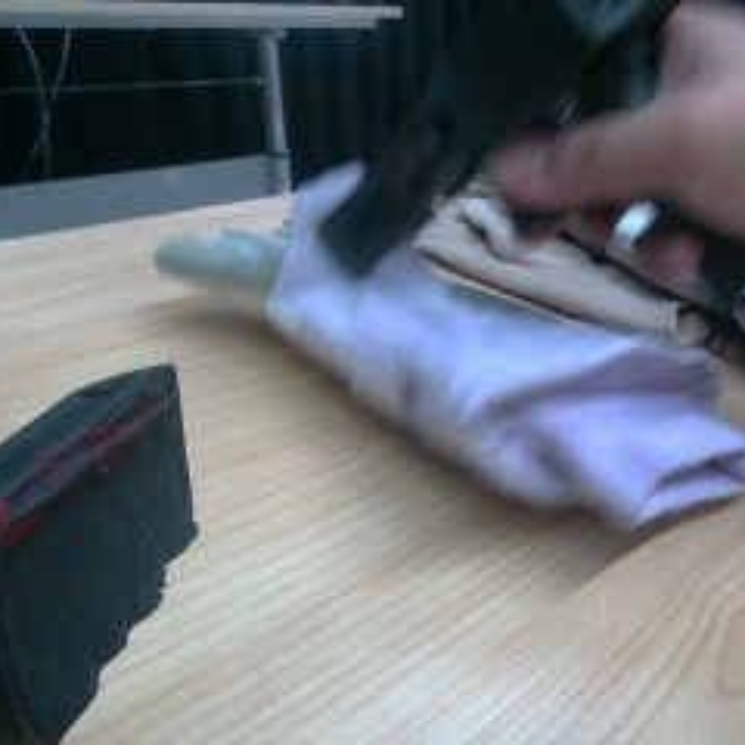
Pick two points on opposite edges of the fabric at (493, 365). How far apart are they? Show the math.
Actual size ~ 17.8 cm
Edges: (286, 255), (733, 492)
Size in pixels = sqrt((733 - 286)**2 + (492 - 255)**2) = 506 px
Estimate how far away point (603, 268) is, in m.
0.36
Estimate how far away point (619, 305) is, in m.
0.33
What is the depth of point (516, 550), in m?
0.19
